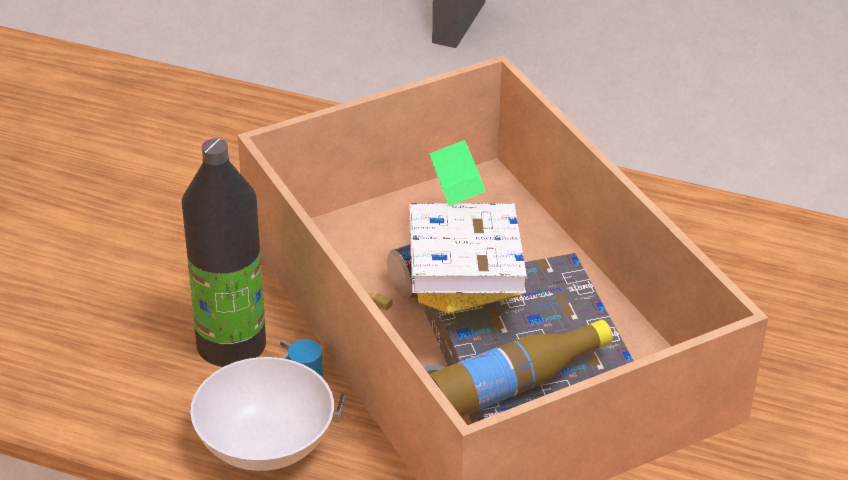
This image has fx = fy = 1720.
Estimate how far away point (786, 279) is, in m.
2.282
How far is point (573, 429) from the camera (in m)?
1.918
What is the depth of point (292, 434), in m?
2.053
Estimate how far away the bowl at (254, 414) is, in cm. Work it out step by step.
Actual span ≈ 16.5 cm
Edges: (191, 414), (332, 414)
Span in the image = 332 - 191 = 141 px
Distance from the camera = focal length * actual span / span in the image = 1720 * 16.5 / 141 = 201.3 cm
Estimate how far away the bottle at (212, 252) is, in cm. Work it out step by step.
Actual span ≈ 8.5 cm
Edges: (187, 254), (259, 249)
Span in the image = sqrt((259 - 187)^2 + (254 - 249)^2) = 72 px
Distance from the camera = focal length * actual span / span in the image = 1720 * 8.5 / 72 = 203.1 cm
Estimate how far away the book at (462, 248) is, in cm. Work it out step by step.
Actual span ≈ 13.5 cm
Edges: (410, 248), (521, 248)
Span in the image = 521 - 410 = 111 px
Distance from the camera = focal length * actual span / span in the image = 1720 * 13.5 / 111 = 209.2 cm
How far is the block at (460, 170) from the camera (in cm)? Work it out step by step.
Actual span ≈ 4.9 cm
Edges: (439, 179), (475, 165)
Span in the image = sqrt((475 - 439)^2 + (179 - 165)^2) = 39 px
Distance from the camera = focal length * actual span / span in the image = 1720 * 4.9 / 39 = 216.1 cm
